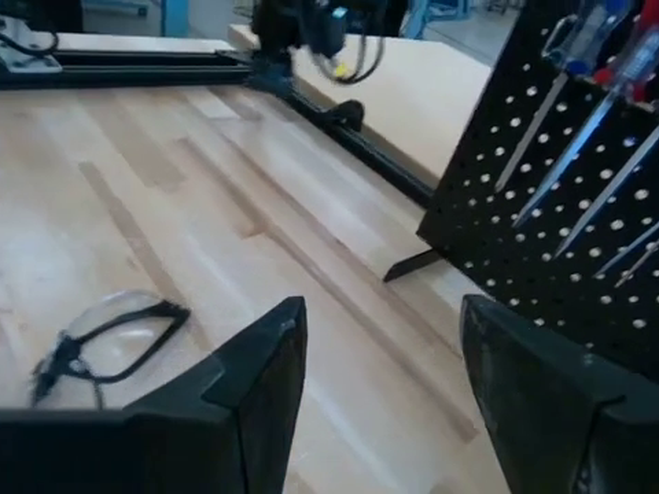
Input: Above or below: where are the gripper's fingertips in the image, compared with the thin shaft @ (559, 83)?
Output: below
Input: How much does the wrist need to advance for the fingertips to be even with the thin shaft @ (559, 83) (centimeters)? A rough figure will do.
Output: 23
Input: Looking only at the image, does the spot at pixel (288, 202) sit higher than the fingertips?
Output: yes
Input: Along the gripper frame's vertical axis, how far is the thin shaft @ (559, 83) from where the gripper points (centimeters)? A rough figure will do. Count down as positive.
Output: -5
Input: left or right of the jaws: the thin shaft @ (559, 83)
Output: right
